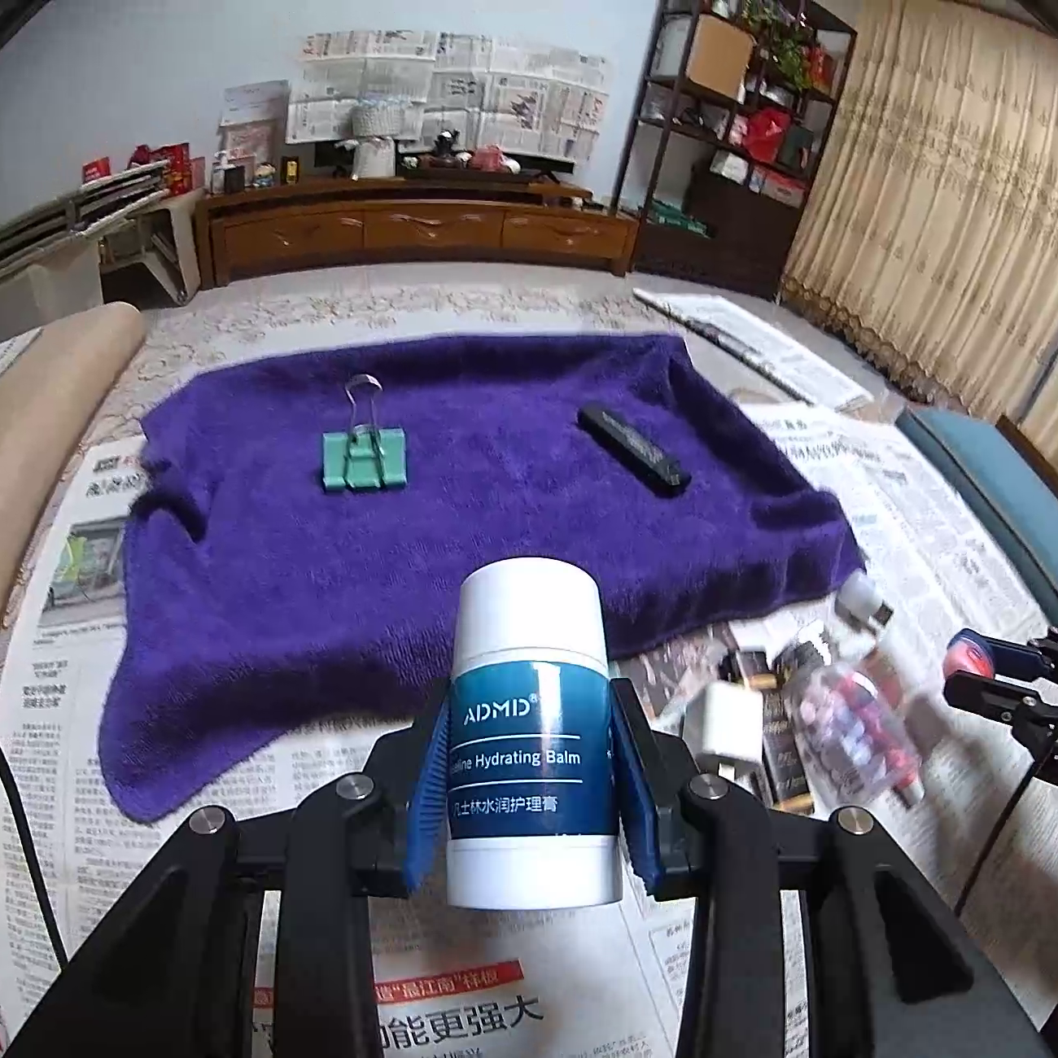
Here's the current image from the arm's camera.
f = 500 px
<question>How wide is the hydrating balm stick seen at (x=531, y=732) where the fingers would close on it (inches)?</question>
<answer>Roughly 1.3 inches.</answer>
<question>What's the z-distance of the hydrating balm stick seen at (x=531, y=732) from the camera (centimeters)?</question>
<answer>Roughly 8.9 centimeters.</answer>
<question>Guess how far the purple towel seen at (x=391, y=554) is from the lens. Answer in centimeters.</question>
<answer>Roughly 21.3 centimeters.</answer>
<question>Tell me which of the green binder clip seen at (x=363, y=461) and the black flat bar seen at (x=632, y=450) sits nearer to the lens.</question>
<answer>The green binder clip.</answer>
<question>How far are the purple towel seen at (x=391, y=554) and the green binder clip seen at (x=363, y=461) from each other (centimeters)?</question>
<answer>Roughly 5.5 centimeters.</answer>
